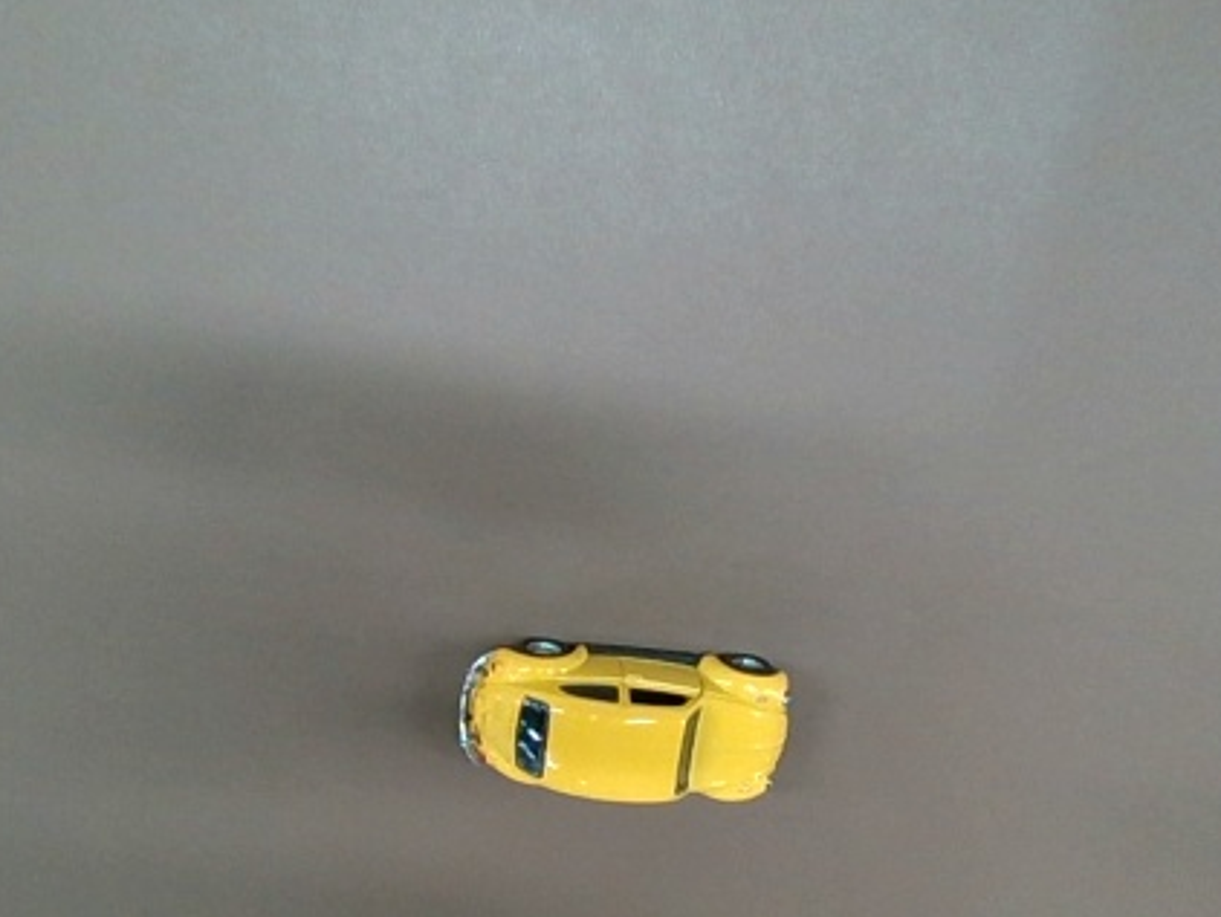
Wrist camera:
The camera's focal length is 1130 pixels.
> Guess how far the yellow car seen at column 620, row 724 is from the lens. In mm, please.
352 mm.
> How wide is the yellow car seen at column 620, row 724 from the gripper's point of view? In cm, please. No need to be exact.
5 cm.
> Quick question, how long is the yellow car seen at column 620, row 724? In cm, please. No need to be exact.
11 cm.
